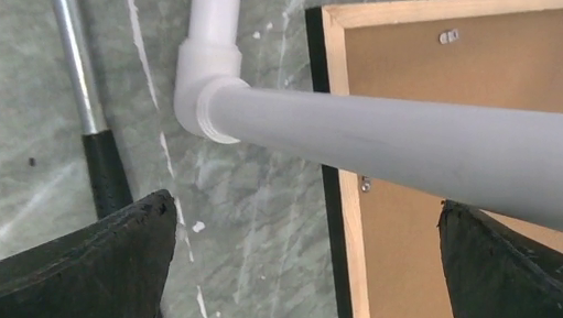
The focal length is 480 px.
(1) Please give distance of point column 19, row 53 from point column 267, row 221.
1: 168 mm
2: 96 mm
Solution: 1: 168 mm
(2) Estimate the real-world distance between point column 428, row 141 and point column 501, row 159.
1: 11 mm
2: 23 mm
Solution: 2: 23 mm
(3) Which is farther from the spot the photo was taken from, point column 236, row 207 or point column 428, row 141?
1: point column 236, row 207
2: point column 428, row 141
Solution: 1: point column 236, row 207
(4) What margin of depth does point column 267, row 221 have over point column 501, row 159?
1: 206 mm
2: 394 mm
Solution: 1: 206 mm
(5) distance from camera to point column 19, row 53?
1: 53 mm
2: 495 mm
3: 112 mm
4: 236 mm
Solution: 4: 236 mm
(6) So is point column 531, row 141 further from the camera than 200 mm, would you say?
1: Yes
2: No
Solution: 2: No
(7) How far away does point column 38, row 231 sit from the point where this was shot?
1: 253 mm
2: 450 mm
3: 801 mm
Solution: 1: 253 mm
